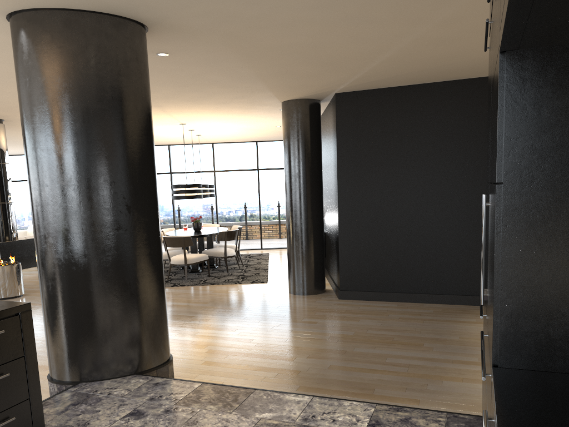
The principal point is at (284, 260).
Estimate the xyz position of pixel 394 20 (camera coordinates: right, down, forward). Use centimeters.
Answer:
(82, -178, 365)

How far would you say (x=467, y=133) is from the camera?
19.2 ft

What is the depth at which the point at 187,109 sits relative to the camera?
282 inches

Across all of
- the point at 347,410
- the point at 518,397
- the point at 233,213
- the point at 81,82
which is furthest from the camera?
the point at 233,213

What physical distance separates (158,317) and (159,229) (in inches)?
26.4

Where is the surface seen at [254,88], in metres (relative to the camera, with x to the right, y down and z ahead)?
(-0.36, -2.06, 5.87)

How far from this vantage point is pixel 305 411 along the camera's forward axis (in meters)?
2.92

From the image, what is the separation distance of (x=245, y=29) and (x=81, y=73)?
1.25m

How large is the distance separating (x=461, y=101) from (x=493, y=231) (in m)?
5.04

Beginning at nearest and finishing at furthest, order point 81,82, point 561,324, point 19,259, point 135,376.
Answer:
point 561,324
point 81,82
point 135,376
point 19,259

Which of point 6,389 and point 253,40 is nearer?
point 6,389

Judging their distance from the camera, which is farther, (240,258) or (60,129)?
(240,258)

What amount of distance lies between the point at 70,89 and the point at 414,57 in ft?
10.4

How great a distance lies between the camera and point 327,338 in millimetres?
5016

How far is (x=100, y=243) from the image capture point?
3413 mm

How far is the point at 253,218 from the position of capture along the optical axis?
1258cm

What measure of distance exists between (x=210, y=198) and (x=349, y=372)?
358 inches

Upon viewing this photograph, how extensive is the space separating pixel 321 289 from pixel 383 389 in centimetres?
348

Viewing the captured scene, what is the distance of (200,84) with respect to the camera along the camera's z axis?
5.53 meters

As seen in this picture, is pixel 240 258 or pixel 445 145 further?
pixel 240 258

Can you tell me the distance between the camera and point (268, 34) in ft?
12.7

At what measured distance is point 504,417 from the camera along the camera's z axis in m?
1.05

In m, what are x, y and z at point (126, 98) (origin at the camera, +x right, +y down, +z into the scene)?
(-1.10, -1.13, 3.41)
